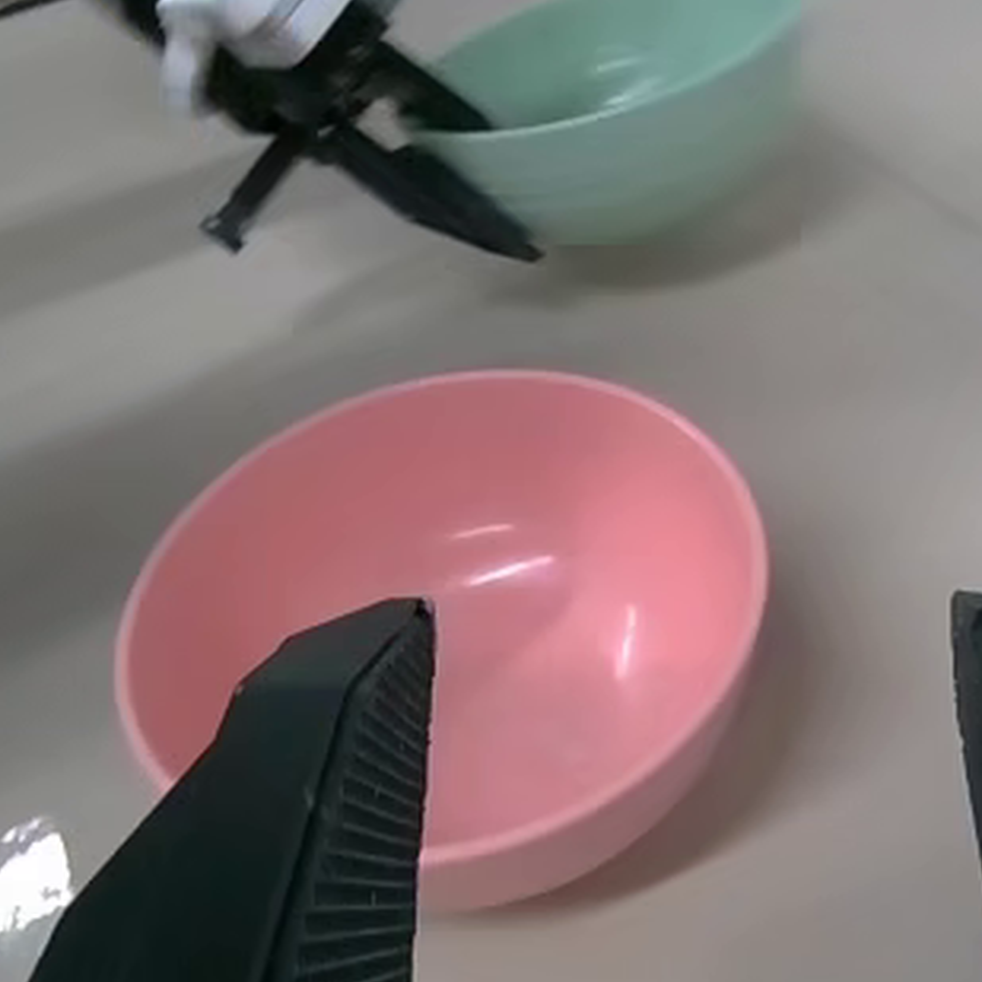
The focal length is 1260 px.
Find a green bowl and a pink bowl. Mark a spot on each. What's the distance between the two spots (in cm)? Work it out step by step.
Green bowl: at (700, 87), depth ≈ 36.8 cm
Pink bowl: at (579, 532), depth ≈ 31.0 cm
Offset in the image plane ≈ 13.4 cm
Depth offset = 36.8 - 31.0 = 5.8 cm
Straight-line distance = √(offset in the image plane² + depth offset²) = √(13.4² + 5.8²) = 14.6 cm
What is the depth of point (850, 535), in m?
0.33
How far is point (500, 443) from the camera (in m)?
0.30
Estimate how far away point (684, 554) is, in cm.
28.5
